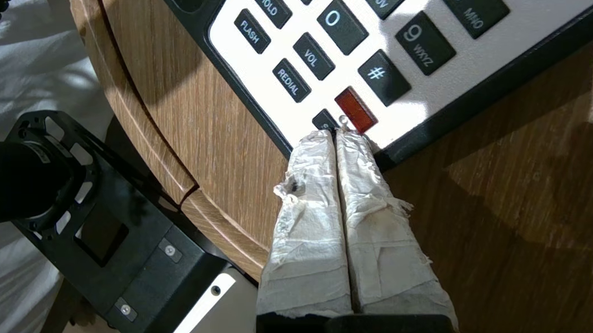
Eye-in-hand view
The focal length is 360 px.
Report the depth value at the keys at (344, 27).
11 centimeters
which is nearer, pixel (550, 253) or the red key at (355, 110)
The red key at (355, 110)
What depth does the camera see pixel (451, 198) at?
15 centimeters
depth from camera for pixel (71, 258)
43 centimeters
closest to cam between pixel (370, 7) and pixel (293, 105)?
Pixel (370, 7)
How much distance separates the camera from pixel (60, 223)?
44 centimeters
